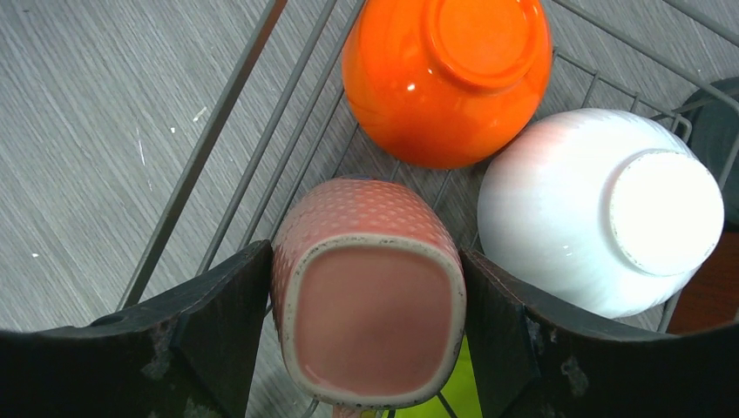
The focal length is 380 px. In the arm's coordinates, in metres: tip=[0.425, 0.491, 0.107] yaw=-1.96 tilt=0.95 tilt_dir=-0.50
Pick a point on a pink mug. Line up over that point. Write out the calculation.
Pink mug: at (368, 295)
Spot straight below the gripper: (363, 252)
Gap right in the picture ~ -0.005 m
Gap up in the picture ~ -0.010 m
Picture right, in the arm's axes = (cos(yaw), sin(yaw)) = (cos(-1.96), sin(-1.96)) = (-0.379, -0.925)
Picture up, in the arm's axes = (-sin(yaw), cos(yaw)) = (0.925, -0.379)
Move = gap right * picture right + gap up * picture up = -0.005 * (-0.379, -0.925) + (-0.010) * (0.925, -0.379) = (-0.007, 0.008) m
New position = tip + move = (0.425, 0.491) + (-0.007, 0.008) = (0.418, 0.499) m
Length of the move = sqrt((-0.007)**2 + 0.008**2) = 0.011 m
Lined up before the move (within 0.02 m)? 0.011 < 0.02, so yes
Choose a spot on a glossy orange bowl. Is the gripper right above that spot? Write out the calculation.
Glossy orange bowl: at (447, 58)
Spot straight below the gripper: (363, 252)
Gap right in the picture ~ 0.034 m
Gap up in the picture ~ 0.080 m
Picture right, in the arm's axes = (cos(yaw), sin(yaw)) = (cos(-1.96), sin(-1.96)) = (-0.379, -0.925)
Picture up, in the arm's axes = (-sin(yaw), cos(yaw)) = (0.925, -0.379)
Move = gap right * picture right + gap up * picture up = 0.034 * (-0.379, -0.925) + 0.080 * (0.925, -0.379) = (0.061, -0.062) m
New position = tip + move = (0.425, 0.491) + (0.061, -0.062) = (0.486, 0.429) m
Length of the move = sqrt(0.061**2 + (-0.062)**2) = 0.087 m
Lined up (within 0.02 m)? 0.087 >= 0.02, so no
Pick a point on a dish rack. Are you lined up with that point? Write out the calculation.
Dish rack: at (666, 113)
Spot straight below the gripper: (363, 252)
Gap right in the picture ~ 0.204 m
Gap up in the picture ~ 0.086 m
Picture right, in the arm's axes = (cos(yaw), sin(yaw)) = (cos(-1.96), sin(-1.96)) = (-0.379, -0.925)
Picture up, in the arm's axes = (-sin(yaw), cos(yaw)) = (0.925, -0.379)
Move = gap right * picture right + gap up * picture up = 0.204 * (-0.379, -0.925) + 0.086 * (0.925, -0.379) = (0.002, -0.221) m
New position = tip + move = (0.425, 0.491) + (0.002, -0.221) = (0.427, 0.270) m
Length of the move = sqrt(0.002**2 + (-0.221)**2) = 0.221 m
Lined up (within 0.02 m)? 0.221 >= 0.02, so no
